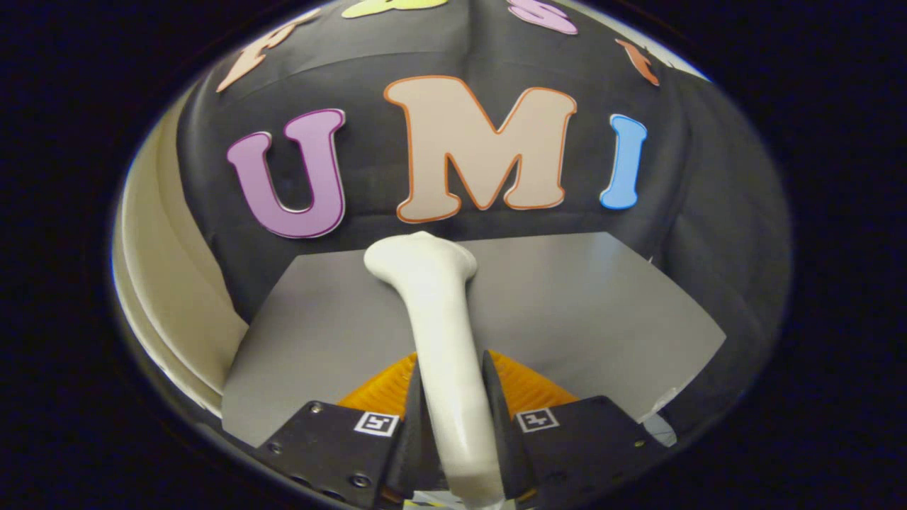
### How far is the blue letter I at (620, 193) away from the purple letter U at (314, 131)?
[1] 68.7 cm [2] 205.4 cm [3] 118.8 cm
1

